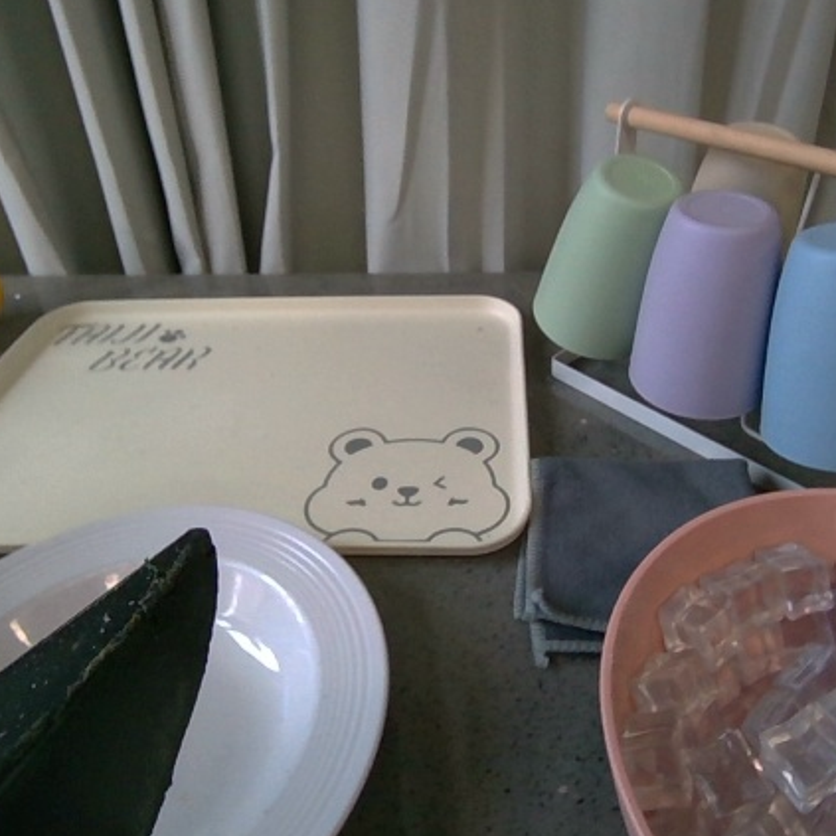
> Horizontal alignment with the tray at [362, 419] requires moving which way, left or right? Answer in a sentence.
From the hand's current position, the tray at [362, 419] is to the left.
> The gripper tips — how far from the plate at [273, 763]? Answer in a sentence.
The gap between the jaw tips and the plate at [273, 763] is about 0.266 metres.
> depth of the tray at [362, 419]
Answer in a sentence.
The distance between the lens and the tray at [362, 419] is 0.516 metres.
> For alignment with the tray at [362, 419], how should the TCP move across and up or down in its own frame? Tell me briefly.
Move the gripper 0.085 metres left and 0.212 metres down.
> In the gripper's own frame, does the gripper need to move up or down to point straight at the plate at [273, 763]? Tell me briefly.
It's down.
